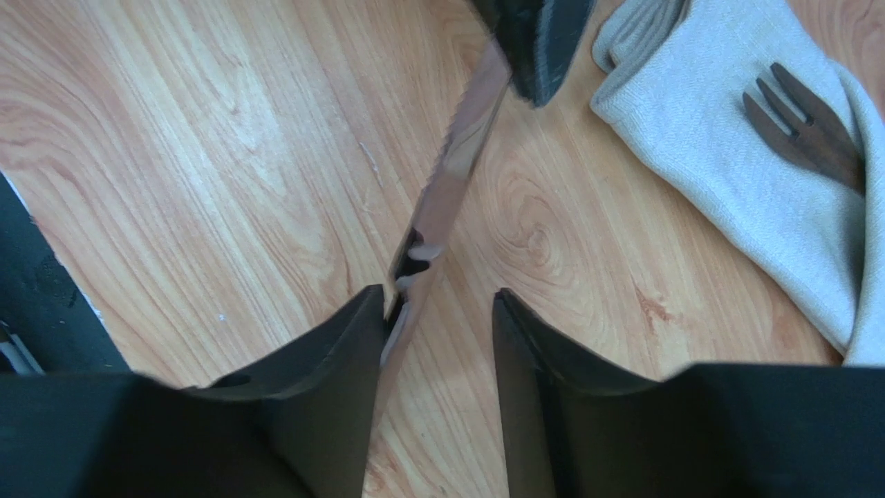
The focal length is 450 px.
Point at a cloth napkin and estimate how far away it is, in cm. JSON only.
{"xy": [683, 50], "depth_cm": 16.4}
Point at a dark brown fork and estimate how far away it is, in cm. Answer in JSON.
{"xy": [816, 147], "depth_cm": 18.5}
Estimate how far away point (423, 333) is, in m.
0.187
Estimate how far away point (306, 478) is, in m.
0.071
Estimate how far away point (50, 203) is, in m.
0.160
